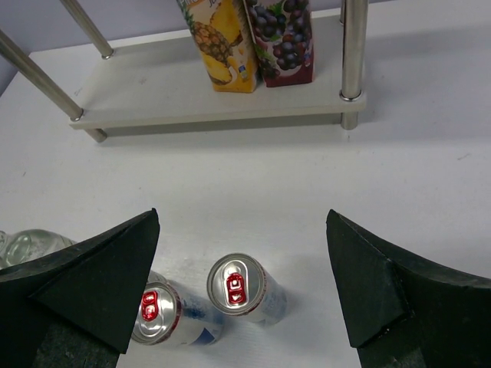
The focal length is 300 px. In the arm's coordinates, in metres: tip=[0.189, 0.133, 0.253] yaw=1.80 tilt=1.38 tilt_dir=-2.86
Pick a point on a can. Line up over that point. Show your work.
Can: at (242, 290)
Spot straight below the gripper: (300, 296)
Offset right in the picture ≈ -0.034 m
Offset up in the picture ≈ -0.014 m
Picture right, in the arm's axes = (cos(yaw), sin(yaw)) = (cos(1.80), sin(1.80)) = (-0.227, 0.974)
Picture up, in the arm's axes = (-sin(yaw), cos(yaw)) = (-0.974, -0.227)
Move = offset right * picture right + offset up * picture up = -0.034 * (-0.227, 0.974) + (-0.014) * (-0.974, -0.227) = (0.021, -0.030) m
Target = tip + move = (0.189, 0.133) + (0.021, -0.030) = (0.210, 0.103) m
Length of the move = sqrt(0.021^2 + (-0.030)^2) = 0.037 m
Lined up before the move (within 0.02 m)? 0.037 >= 0.02, so no
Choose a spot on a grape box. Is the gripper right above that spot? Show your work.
Grape box: at (280, 24)
Spot straight below the gripper: (300, 296)
Offset right in the picture ≈ 0.015 m (measured parallel to the ground, though from here the point appears left of the landing spot)
Offset up in the picture ≈ 0.280 m
Picture right, in the arm's axes = (cos(yaw), sin(yaw)) = (cos(1.80), sin(1.80)) = (-0.227, 0.974)
Picture up, in the arm's axes = (-sin(yaw), cos(yaw)) = (-0.974, -0.227)
Move = offset right * picture right + offset up * picture up = 0.015 * (-0.227, 0.974) + 0.280 * (-0.974, -0.227) = (-0.276, -0.049) m
Target = tip + move = (0.189, 0.133) + (-0.276, -0.049) = (-0.087, 0.084) m
Length of the move = sqrt((-0.276)^2 + (-0.049)^2) = 0.280 m
Lined up (within 0.02 m)? 0.280 >= 0.02, so no
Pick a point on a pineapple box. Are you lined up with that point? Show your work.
Pineapple box: at (217, 22)
Spot straight below the gripper: (300, 296)
Offset right in the picture ≈ -0.058 m
Offset up in the picture ≈ 0.285 m
Picture right, in the arm's axes = (cos(yaw), sin(yaw)) = (cos(1.80), sin(1.80)) = (-0.227, 0.974)
Picture up, in the arm's axes = (-sin(yaw), cos(yaw)) = (-0.974, -0.227)
Move = offset right * picture right + offset up * picture up = -0.058 * (-0.227, 0.974) + 0.285 * (-0.974, -0.227) = (-0.264, -0.121) m
Target = tip + move = (0.189, 0.133) + (-0.264, -0.121) = (-0.075, 0.012) m
Length of the move = sqrt((-0.264)^2 + (-0.121)^2) = 0.290 m
Lined up (within 0.02 m)? 0.290 >= 0.02, so no
